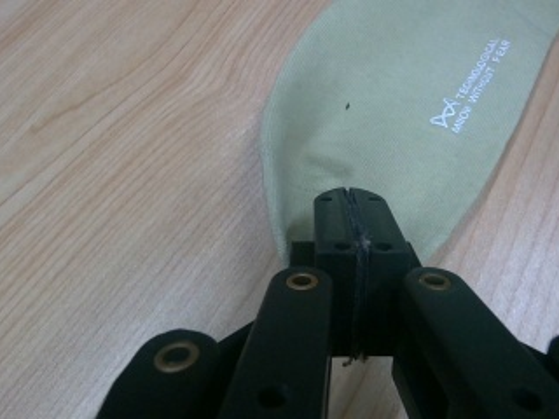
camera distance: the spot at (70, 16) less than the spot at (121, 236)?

no

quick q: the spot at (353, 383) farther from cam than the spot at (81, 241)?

no

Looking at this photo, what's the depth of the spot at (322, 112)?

about 11.5 cm

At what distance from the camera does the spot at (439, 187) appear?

about 11.2 cm

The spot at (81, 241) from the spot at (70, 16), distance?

about 10.5 cm

